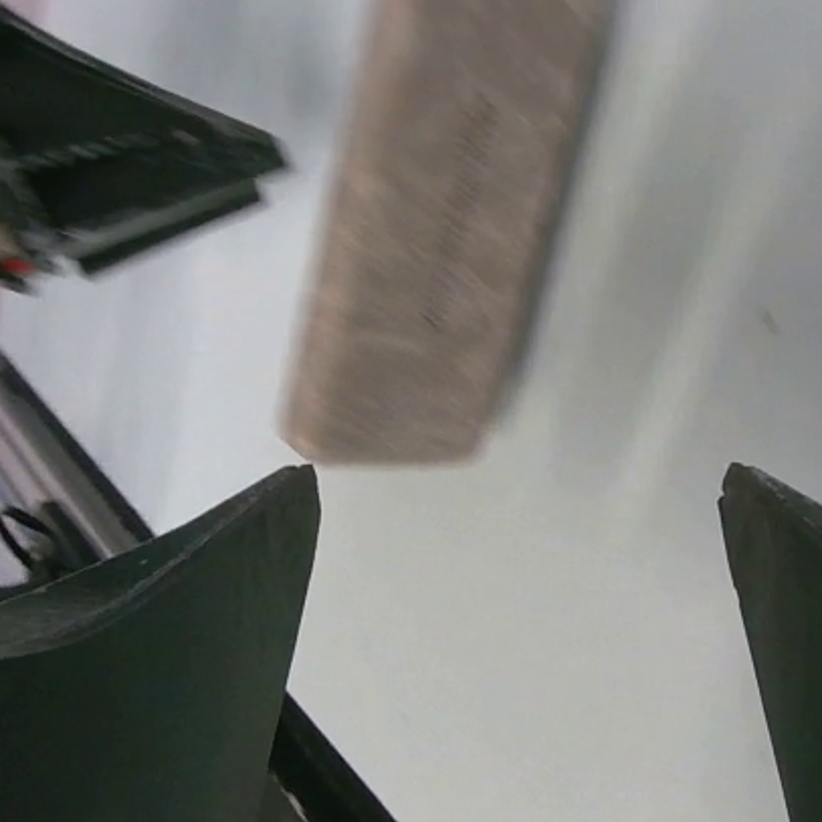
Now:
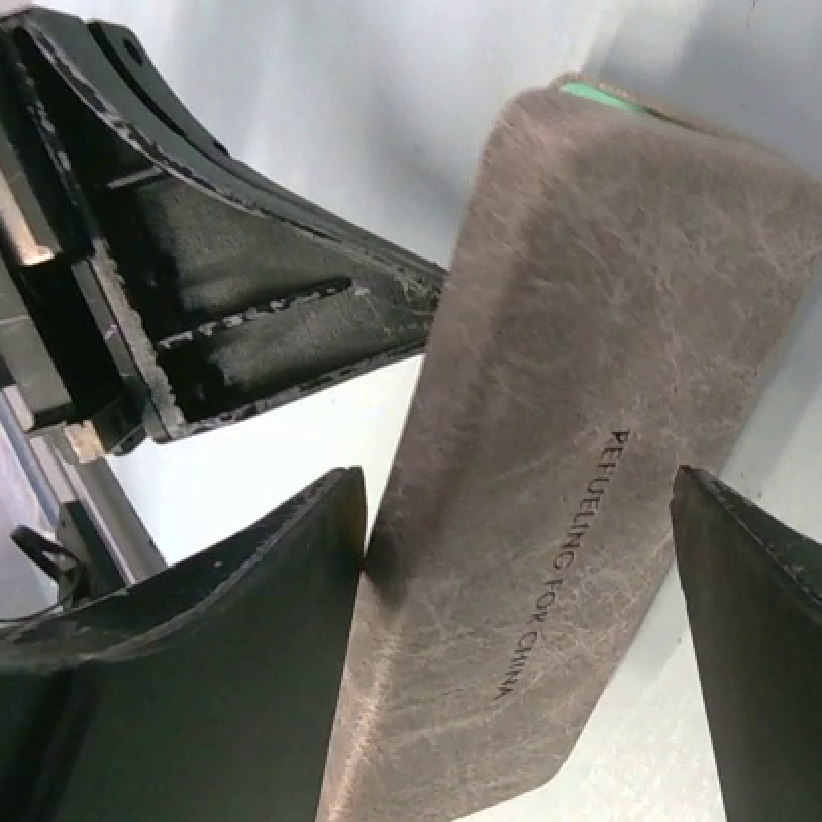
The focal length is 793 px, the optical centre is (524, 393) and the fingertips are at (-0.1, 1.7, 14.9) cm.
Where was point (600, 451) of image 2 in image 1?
[473, 113]
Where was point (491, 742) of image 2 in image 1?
[426, 379]
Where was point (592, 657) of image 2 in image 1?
[491, 318]
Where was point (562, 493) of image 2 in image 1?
[451, 142]
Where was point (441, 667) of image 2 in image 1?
[384, 272]
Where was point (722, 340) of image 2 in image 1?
[540, 46]
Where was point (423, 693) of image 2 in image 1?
[374, 294]
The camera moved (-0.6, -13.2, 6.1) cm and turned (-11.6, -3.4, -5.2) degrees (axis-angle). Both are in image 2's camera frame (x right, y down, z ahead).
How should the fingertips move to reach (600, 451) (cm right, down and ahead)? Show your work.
Same point in image 1: (473, 113)
Lens distortion: small
With the camera's turn undone = (473, 113) rotated by (11.6, 3.4, 5.2) degrees = (553, -85)
Shift in y = -85 - 451 = -536 px
Pixels from centre = -85 - 393 = -478 px
Depth = (focal length × move down - pixels from centre × move ahead) / shift = (793 × (-13.2) - (-478) × 6.1) / (-536) = (-10467.6 - (-2915.8)) / (-536) = -7551.8 / (-536) = 14.1 cm
Right of the camera = (x - centre x) × depth / focal length = (600 - 524) × 14.1 / 793 = 1.4 cm
Down from the camera = (y - centre y) × depth / focal length = (451 - 393) × 14.1 / 793 = 1.0 cm
From the fingertips = (right, down, depth) - fingertips = (1.4, 1.0, 14.1) - (-0.1, 1.7, 14.9) = (1.5, -0.7, -0.8) cm
Between the fingers? maybe
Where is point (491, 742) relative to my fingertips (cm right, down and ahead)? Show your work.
Same point in image 1: (426, 379)
Lens distortion: small
With the camera's turn undone = (426, 379) rotated by (11.6, 3.4, 5.2) degrees = (481, 209)
Shift in y = 209 - 742 = -533 px
Pixels from centre = 209 - 393 = -184 px
Depth = (focal length × move down - pixels from centre × move ahead) / shift = (793 × (-13.2) - (-184) × 6.1) / (-533) = (-10467.6 - (-1122.4)) / (-533) = -9345.2 / (-533) = 17.5 cm
Right of the camera = (x - centre x) × depth / focal length = (491 - 524) × 17.5 / 793 = -0.7 cm
Down from the camera = (y - centre y) × depth / focal length = (742 - 393) × 17.5 / 793 = 7.7 cm
From the fingertips = (right, down, depth) - fingertips = (-0.7, 7.7, 17.5) - (-0.1, 1.7, 14.9) = (-0.6, 6.0, 2.6) cm
Between the fingers? no
